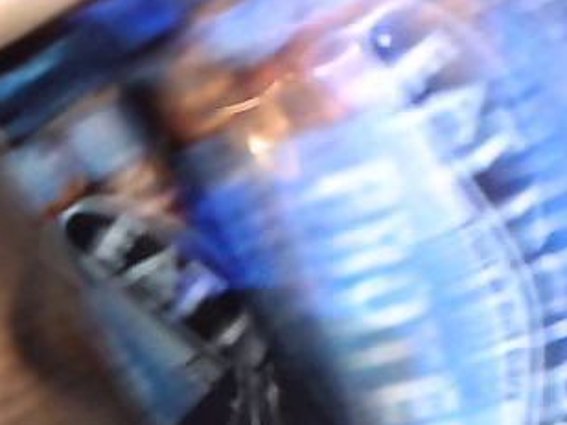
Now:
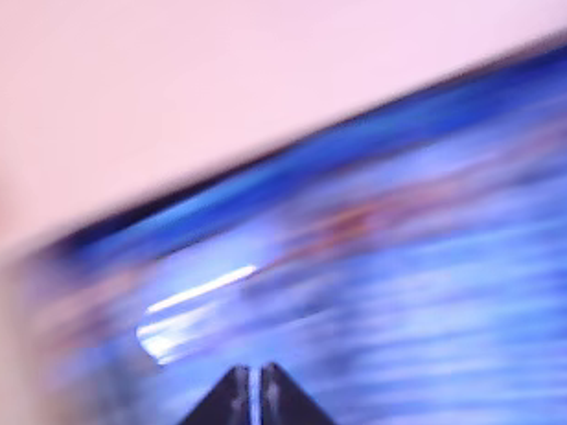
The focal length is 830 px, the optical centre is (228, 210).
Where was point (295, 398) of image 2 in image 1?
on the gripper
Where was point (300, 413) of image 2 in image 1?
on the gripper
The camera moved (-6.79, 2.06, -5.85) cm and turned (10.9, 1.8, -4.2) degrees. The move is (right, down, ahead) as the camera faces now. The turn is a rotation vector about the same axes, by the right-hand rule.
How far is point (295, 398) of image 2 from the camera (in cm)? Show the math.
In image 1: it moves with the camera, so can't triangulate
Depth: about 11.6 cm
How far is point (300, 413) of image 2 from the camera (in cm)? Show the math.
In image 1: it moves with the camera, so can't triangulate
Depth: about 11.1 cm
